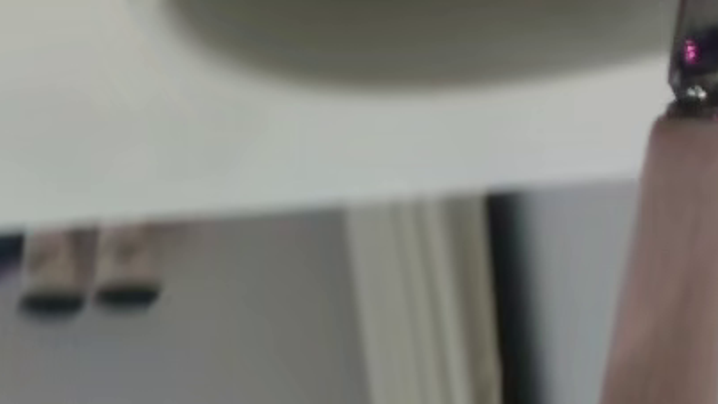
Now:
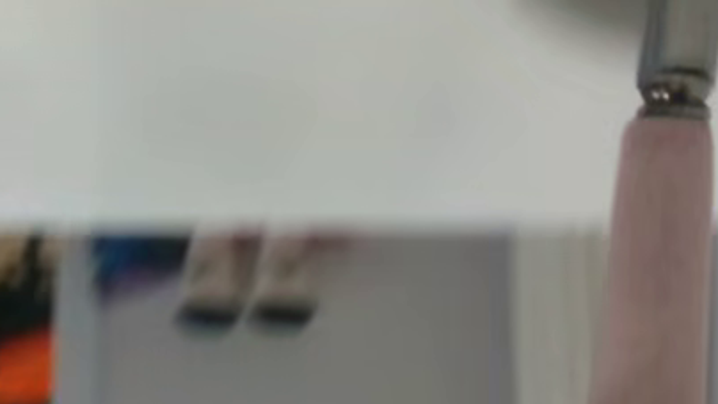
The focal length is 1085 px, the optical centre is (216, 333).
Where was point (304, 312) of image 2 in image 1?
[150, 292]
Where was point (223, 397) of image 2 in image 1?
[76, 383]
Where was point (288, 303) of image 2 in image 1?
[132, 285]
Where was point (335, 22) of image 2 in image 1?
[123, 9]
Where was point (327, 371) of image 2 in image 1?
[179, 347]
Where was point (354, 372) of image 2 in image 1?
[206, 346]
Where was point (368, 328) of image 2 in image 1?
[216, 301]
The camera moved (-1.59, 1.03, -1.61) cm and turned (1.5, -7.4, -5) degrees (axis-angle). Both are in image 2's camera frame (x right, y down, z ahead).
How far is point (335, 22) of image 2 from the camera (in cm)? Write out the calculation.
Same point in image 1: (123, 9)
Lens distortion: small
With the camera's turn undone = (123, 9) rotated by (-1.5, 7.4, 5) degrees = (291, 39)
Parallax in x = 291 - 335 = -44 px
Pixels from centre = 291 - 216 = 75 px
Depth = (focal length · move right - pixels from centre · move ahead) / parallax = (1085 · (-1.59) - 75 · (-1.61)) / (-44) = (-1725.15 - (-120.75)) / (-44) = -1604.4 / (-44) = 36.5 cm
